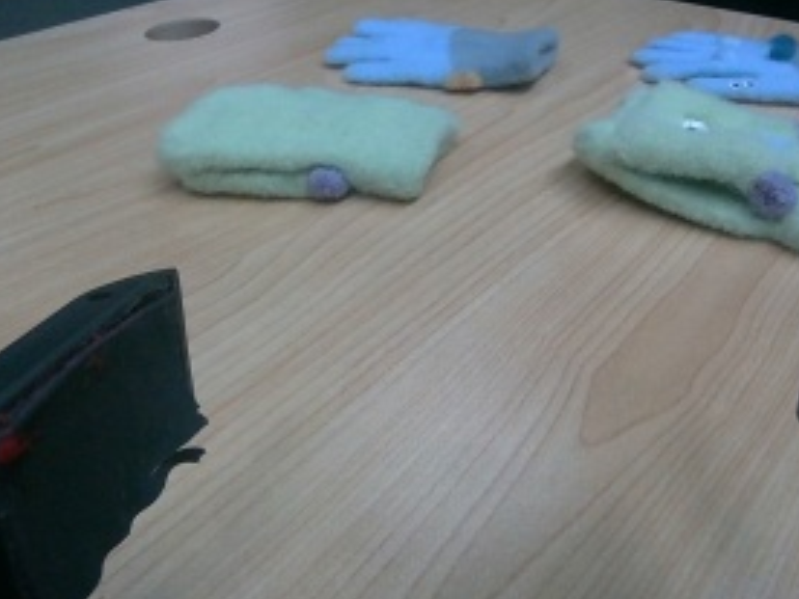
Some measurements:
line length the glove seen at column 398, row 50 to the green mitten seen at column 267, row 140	13.7 centimetres
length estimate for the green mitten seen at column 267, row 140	11.1 centimetres
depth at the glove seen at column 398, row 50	35.2 centimetres
